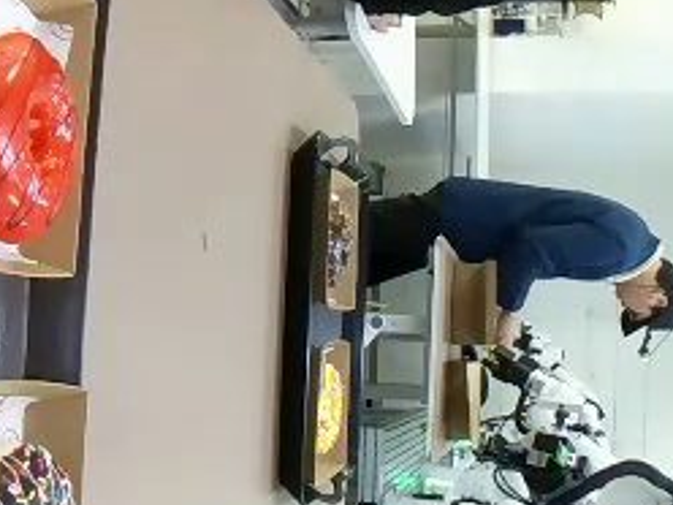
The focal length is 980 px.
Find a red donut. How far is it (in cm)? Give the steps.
Position in the image: (9, 107)
Endpoints: (5, 36), (5, 240)
Apparent size = 240 - 36 = 204 px
Physical size ≈ 9.1 cm
Depth = focal length × physical size / apparent size = 980 × 9.1 / 204 = 43.7 cm
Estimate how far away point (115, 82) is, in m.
0.610
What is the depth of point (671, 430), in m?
5.003
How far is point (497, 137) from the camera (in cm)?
472.4
